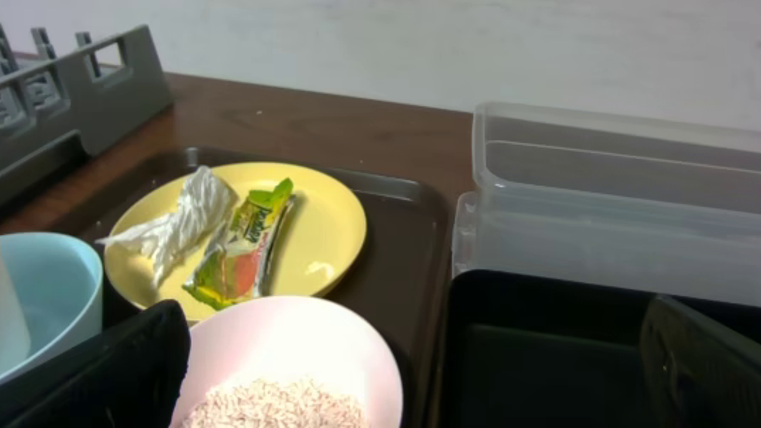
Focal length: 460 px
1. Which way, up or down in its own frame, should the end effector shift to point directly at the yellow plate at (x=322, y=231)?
down
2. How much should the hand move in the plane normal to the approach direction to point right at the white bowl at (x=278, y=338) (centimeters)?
left by 7.2cm, then down by 12.1cm
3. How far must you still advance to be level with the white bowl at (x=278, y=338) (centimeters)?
12.2cm
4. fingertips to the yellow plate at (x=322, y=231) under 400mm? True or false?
true
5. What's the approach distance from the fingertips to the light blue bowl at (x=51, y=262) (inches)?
6.4in
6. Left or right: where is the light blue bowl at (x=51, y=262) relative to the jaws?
left
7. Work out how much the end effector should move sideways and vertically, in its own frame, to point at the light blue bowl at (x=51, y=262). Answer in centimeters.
left by 22.4cm, then down by 10.1cm
